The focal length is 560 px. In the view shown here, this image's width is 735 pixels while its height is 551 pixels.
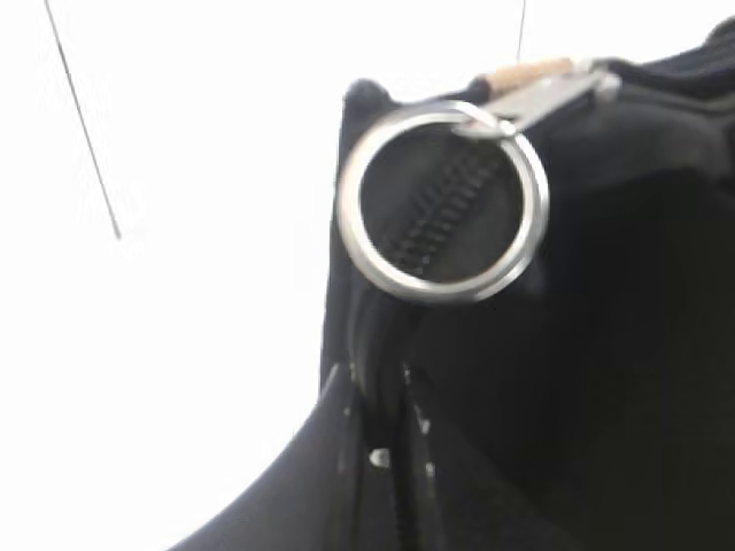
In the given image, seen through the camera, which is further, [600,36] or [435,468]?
[600,36]

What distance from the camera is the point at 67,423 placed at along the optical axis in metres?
0.29

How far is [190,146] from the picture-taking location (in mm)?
447

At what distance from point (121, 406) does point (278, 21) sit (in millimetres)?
300

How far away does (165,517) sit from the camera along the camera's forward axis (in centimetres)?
24.5

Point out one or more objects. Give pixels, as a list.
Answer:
- zipper (442, 201)

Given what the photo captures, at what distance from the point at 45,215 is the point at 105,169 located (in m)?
0.05

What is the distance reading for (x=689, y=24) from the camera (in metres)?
0.70

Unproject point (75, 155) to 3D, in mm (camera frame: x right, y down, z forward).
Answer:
(-209, -72, 408)

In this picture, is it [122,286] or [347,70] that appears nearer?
[122,286]

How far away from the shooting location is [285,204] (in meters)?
0.47

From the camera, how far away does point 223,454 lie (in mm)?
270

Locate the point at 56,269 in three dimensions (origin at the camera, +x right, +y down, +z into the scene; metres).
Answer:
(-0.218, 0.009, 0.400)

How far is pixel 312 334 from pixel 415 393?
240 millimetres

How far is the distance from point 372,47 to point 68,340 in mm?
328

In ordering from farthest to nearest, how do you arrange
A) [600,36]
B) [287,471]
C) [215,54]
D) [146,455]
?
[600,36], [215,54], [146,455], [287,471]

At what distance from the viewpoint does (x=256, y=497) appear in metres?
0.07

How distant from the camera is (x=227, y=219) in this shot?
45.1cm
